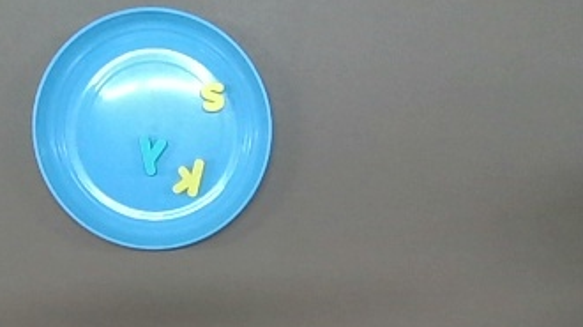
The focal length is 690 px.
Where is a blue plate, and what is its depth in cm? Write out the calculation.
Pixel: (151, 122)
Edges: (32, 129), (271, 129)
Size in the image = 271 - 32 = 239 px
Physical size ≈ 19.8 cm
Distance from the camera = focal length × physical size / size in the image = 690 × 19.8 / 239 = 57.2 cm
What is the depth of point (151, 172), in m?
0.59
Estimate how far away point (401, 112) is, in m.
0.60
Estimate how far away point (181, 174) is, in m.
0.59
